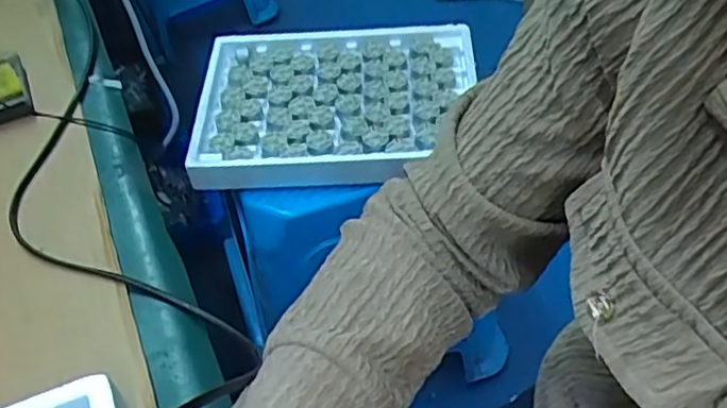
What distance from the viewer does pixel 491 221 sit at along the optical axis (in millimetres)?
338

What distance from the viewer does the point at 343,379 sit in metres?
0.310

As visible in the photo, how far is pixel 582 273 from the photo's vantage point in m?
0.301

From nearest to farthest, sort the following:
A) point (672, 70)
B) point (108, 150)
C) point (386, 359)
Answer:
1. point (672, 70)
2. point (386, 359)
3. point (108, 150)

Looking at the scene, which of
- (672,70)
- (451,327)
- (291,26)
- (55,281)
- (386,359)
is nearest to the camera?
(672,70)

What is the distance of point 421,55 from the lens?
0.911 m

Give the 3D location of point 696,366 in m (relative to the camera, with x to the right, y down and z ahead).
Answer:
(0.124, 0.060, 0.257)

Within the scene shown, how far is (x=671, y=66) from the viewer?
23.6 cm

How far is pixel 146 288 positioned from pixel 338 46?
0.583 meters

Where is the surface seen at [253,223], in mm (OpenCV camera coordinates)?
(-131, 23, 827)

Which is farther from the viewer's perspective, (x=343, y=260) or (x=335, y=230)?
(x=335, y=230)

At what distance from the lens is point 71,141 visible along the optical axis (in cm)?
48.4

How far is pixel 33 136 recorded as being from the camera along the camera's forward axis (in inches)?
19.48

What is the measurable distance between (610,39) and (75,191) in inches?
14.33

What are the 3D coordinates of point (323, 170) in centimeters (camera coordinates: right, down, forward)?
(-4.6, -3.9, 79.8)

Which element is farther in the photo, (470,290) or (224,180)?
(224,180)

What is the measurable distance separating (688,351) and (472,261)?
0.404 feet

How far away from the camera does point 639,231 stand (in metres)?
0.261

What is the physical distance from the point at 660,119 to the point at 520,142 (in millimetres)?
77

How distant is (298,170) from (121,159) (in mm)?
310

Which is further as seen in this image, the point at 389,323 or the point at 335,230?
the point at 335,230

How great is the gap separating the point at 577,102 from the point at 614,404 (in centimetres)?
21.6

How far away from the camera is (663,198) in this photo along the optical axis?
0.828 ft
